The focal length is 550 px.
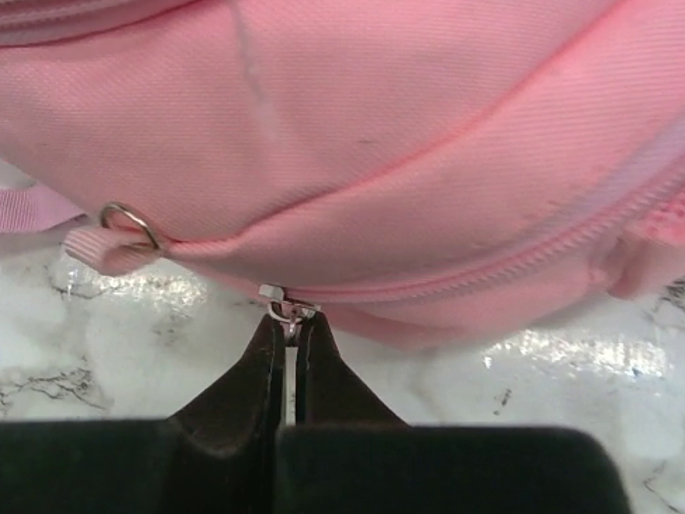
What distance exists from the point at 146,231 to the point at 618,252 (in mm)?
99

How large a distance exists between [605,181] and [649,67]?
0.018 metres

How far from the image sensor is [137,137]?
0.090 meters

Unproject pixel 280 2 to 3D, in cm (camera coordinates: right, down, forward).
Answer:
(-0.9, -3.8, 8.0)

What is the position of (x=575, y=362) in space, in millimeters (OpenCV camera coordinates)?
(81, 37, 195)

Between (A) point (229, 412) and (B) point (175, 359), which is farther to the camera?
(B) point (175, 359)

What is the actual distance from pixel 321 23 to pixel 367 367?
0.143 m

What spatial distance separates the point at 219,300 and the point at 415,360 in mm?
79

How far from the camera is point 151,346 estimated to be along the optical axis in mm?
212

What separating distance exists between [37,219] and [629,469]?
0.246 metres

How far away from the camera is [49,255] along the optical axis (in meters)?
0.227

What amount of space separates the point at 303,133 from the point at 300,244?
2.0 centimetres

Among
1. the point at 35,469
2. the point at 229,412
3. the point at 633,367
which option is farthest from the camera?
the point at 633,367

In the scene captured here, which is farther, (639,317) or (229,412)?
(639,317)

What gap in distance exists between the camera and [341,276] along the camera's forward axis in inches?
4.19

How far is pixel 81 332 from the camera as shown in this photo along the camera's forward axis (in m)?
0.217

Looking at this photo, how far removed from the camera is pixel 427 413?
0.195m

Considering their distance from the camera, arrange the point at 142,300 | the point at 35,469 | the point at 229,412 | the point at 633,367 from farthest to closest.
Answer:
the point at 142,300 > the point at 633,367 > the point at 229,412 > the point at 35,469

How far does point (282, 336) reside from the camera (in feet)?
0.412

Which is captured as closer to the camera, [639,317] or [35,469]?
[35,469]

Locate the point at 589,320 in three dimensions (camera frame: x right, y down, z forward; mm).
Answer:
(87, 22, 198)

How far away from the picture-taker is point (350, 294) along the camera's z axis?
11.4cm

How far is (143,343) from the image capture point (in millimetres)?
213
